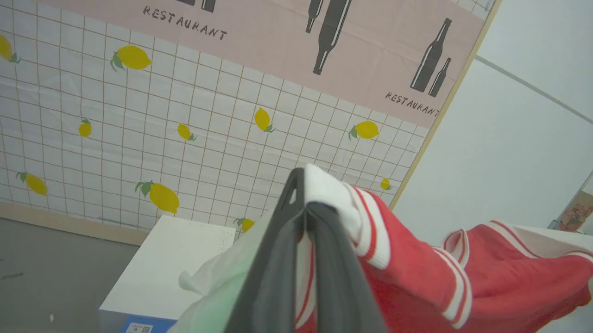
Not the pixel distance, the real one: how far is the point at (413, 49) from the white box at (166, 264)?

802 millimetres

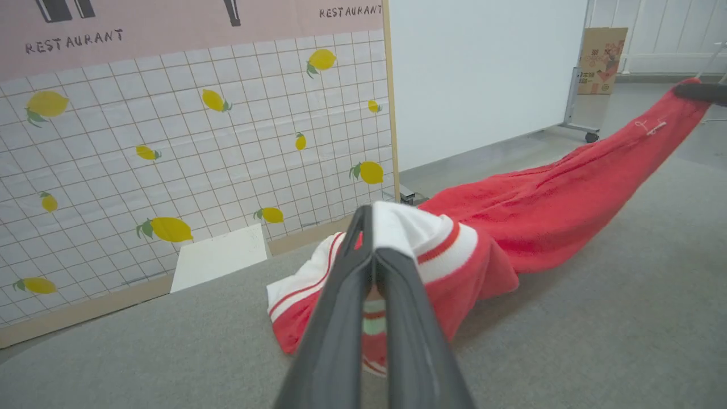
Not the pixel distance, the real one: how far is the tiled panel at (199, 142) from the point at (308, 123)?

278 millimetres

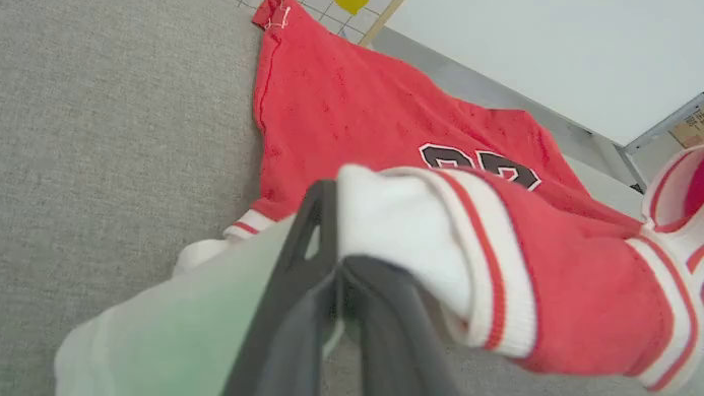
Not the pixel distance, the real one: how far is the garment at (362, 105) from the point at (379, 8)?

630 millimetres

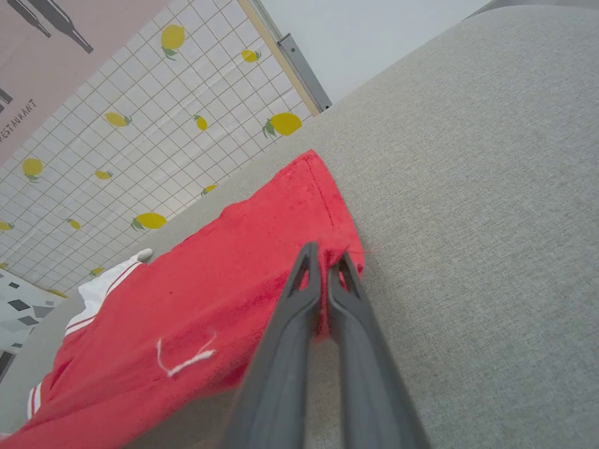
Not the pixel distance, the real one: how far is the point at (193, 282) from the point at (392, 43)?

1038 millimetres

